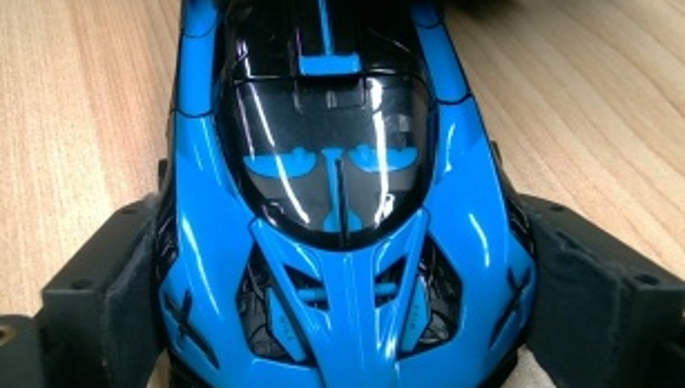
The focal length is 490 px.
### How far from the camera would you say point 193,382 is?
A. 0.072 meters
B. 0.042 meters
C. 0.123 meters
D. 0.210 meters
A.

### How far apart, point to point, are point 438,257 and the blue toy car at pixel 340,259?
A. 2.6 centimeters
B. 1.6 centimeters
B.

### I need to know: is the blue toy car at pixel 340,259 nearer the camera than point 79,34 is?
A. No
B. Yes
B.

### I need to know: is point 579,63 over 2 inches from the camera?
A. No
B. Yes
B.

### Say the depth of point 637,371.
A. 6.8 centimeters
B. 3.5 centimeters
A.

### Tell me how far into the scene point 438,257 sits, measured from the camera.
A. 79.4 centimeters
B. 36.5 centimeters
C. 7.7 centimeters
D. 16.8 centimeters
C.

